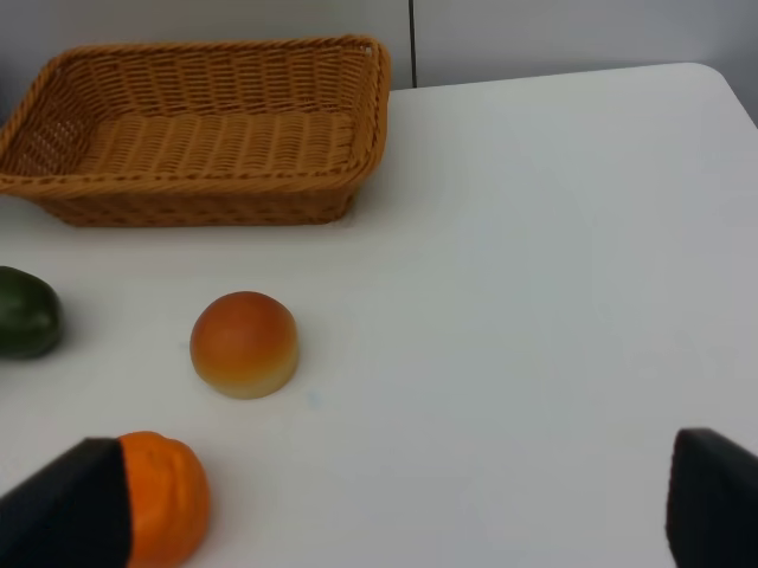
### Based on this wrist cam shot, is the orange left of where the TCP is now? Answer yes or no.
Yes

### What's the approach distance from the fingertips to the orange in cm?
18 centimetres

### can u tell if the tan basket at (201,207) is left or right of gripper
Left

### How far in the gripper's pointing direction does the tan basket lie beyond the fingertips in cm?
42 centimetres

